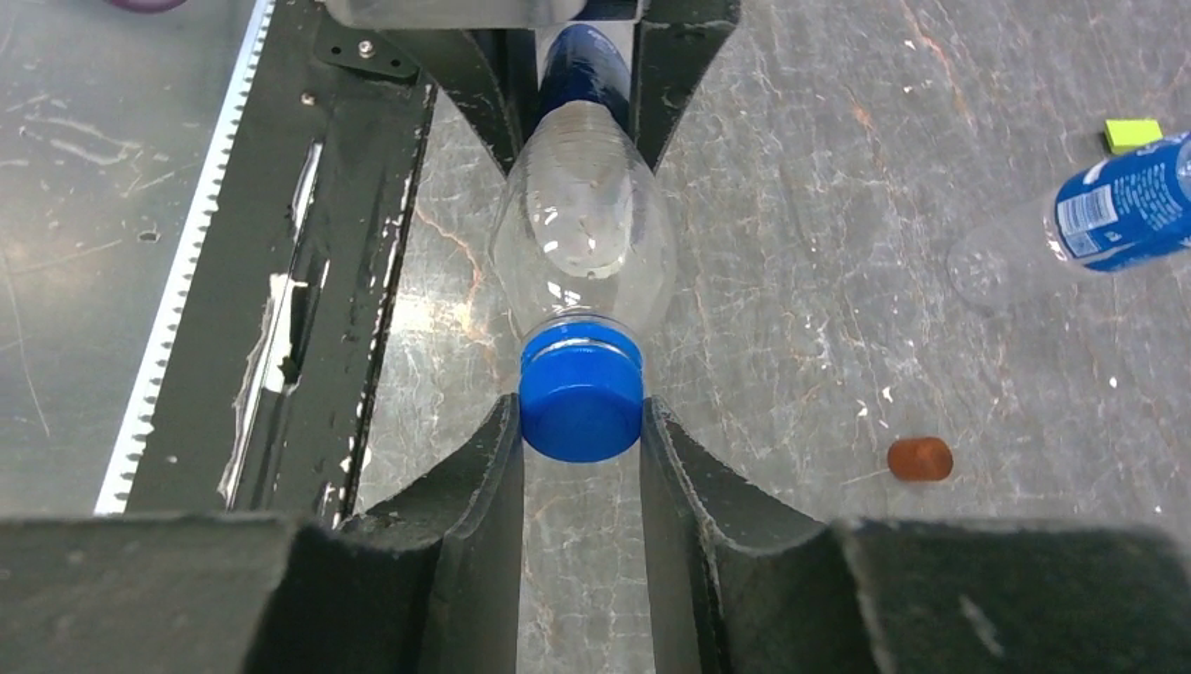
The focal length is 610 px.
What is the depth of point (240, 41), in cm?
40.9
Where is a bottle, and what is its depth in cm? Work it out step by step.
Position in the image: (580, 252)
Edge pixels: (492, 259), (672, 227)
Size in pixels = √((672 - 492)² + (259 - 227)²) = 183 px
Actual size ≈ 5.4 cm
Distance = focal length × actual size / size in pixels = 610 × 5.4 / 183 = 18.0 cm
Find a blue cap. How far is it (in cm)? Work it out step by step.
Position in the image: (580, 358)
Edge pixels: (582, 322), (582, 462)
Size in pixels = 462 - 322 = 140 px
Actual size ≈ 3.4 cm
Distance = focal length × actual size / size in pixels = 610 × 3.4 / 140 = 14.8 cm
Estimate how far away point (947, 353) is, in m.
0.454
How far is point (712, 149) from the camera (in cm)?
45.9
